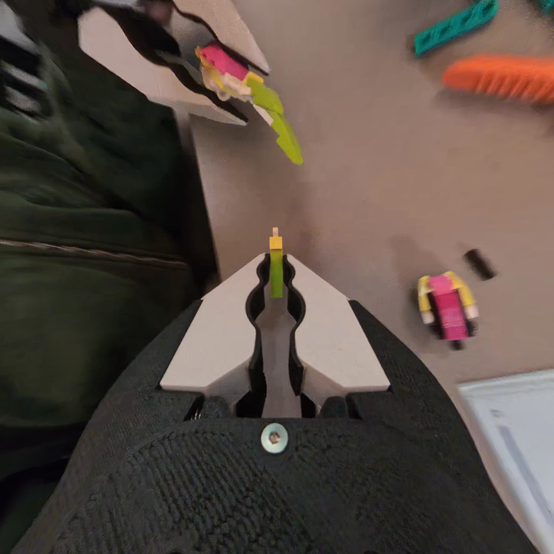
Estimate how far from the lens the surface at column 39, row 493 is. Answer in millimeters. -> about 181 mm
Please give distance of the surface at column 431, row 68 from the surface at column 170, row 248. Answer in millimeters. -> about 326 mm
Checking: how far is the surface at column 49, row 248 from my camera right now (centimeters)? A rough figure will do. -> about 23 cm
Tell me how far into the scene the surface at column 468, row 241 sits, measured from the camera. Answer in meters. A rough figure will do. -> about 0.12 m
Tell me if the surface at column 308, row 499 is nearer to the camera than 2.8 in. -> yes
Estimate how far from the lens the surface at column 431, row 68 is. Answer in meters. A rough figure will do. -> about 0.12 m
